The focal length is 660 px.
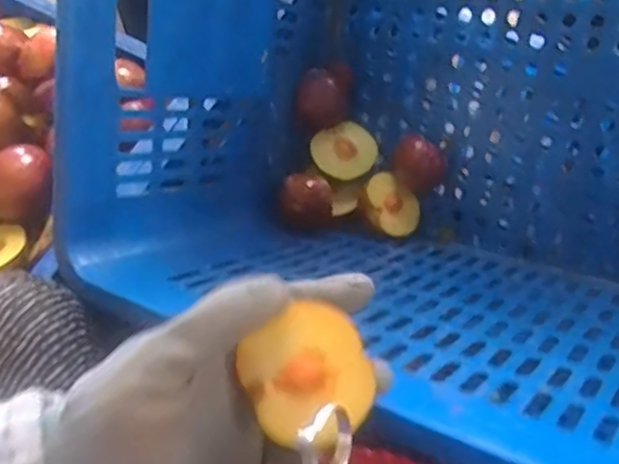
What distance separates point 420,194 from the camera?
61.7 centimetres

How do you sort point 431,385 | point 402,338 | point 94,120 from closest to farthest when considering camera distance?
point 431,385 < point 402,338 < point 94,120

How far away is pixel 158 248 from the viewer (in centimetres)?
49.5

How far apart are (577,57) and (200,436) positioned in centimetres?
43.0

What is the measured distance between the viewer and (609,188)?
0.526 m

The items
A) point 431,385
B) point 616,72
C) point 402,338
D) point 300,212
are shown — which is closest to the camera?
point 431,385

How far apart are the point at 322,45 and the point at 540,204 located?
0.259m

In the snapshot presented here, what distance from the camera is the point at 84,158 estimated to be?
1.474 ft

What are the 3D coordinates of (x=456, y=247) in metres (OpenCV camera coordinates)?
(0.131, 0.014, 0.591)

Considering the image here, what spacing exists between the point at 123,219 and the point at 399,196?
0.850ft

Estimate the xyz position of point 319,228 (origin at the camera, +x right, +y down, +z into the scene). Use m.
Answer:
(0.009, -0.003, 0.599)

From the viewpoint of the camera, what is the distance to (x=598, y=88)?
0.525m

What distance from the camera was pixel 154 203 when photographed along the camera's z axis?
502 mm

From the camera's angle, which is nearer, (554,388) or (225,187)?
(554,388)

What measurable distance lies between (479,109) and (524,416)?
0.329 meters

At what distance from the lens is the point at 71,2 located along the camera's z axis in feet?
1.353

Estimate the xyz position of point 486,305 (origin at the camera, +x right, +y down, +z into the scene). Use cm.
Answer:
(12.6, 5.2, 46.8)

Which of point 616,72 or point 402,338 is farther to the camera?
point 616,72

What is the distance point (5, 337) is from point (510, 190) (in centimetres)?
41.4

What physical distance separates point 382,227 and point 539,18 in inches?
8.63

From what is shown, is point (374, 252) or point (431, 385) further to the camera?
point (374, 252)

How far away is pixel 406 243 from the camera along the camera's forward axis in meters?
0.598

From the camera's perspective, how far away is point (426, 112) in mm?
610
